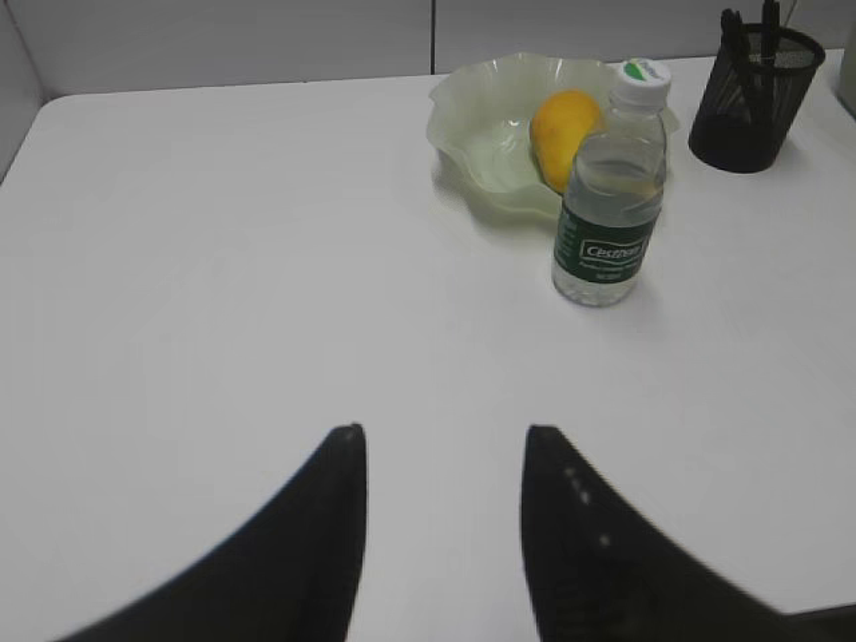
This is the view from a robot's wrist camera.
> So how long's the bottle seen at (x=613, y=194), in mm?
169 mm
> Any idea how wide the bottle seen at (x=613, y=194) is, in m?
0.058 m
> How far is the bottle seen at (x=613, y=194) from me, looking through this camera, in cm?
41.1 cm
